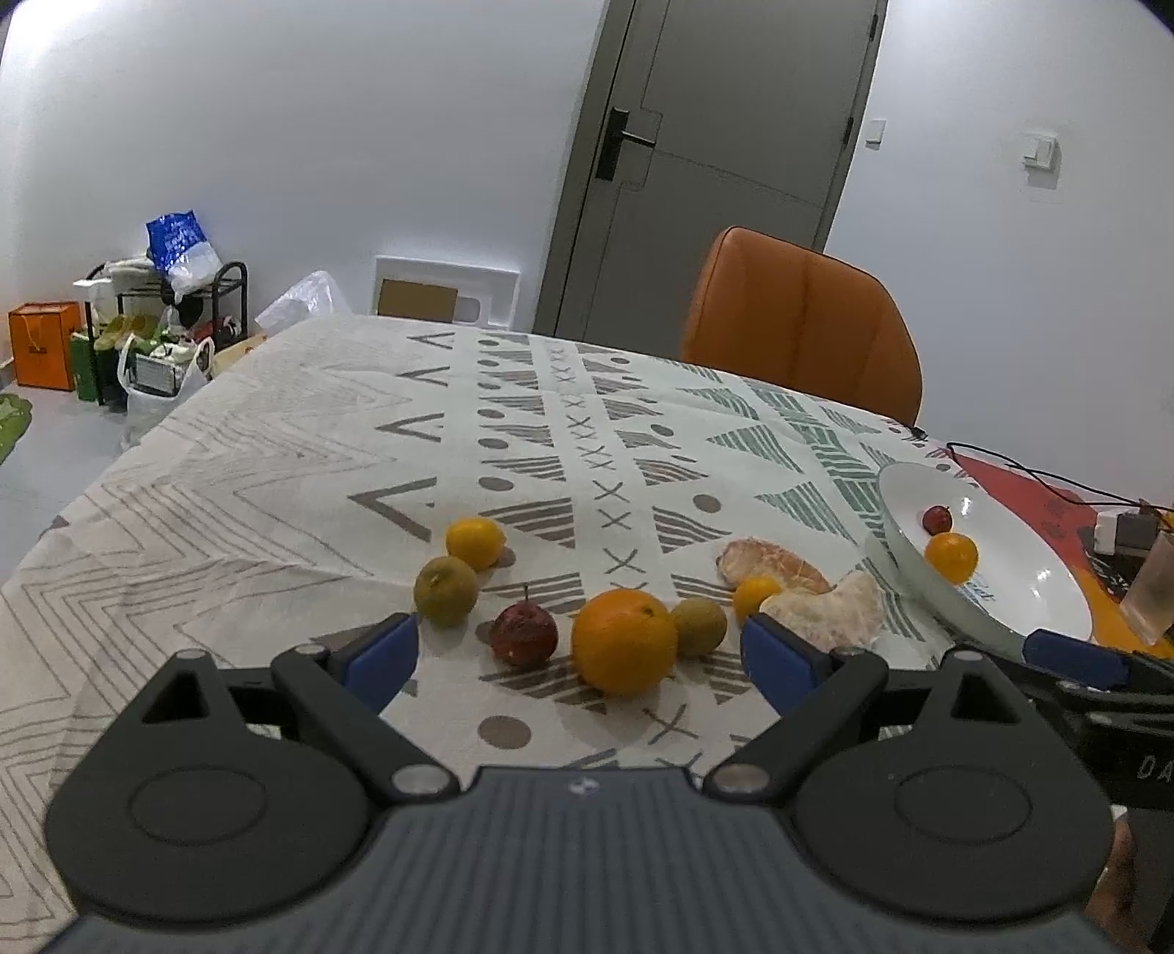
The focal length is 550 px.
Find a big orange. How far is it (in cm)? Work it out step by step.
Position in the image: (625, 634)
Edge pixels: (624, 589), (624, 696)
Size in the image = 696 - 589 = 107 px
True size: about 4.0 cm
Depth = focal length * true size / size in the image = 550 * 4.0 / 107 = 20.6 cm
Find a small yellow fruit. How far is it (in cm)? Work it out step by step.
Position in the image: (475, 541)
Edge pixels: (451, 525), (500, 555)
Size in the image = sqrt((500 - 451)^2 + (555 - 525)^2) = 57 px
True size: about 2.6 cm
Depth = focal length * true size / size in the image = 550 * 2.6 / 57 = 25.1 cm
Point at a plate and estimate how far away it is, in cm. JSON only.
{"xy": [1021, 591], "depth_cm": 31.8}
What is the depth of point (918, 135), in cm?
108.9
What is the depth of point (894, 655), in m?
0.247
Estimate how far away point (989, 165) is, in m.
0.850
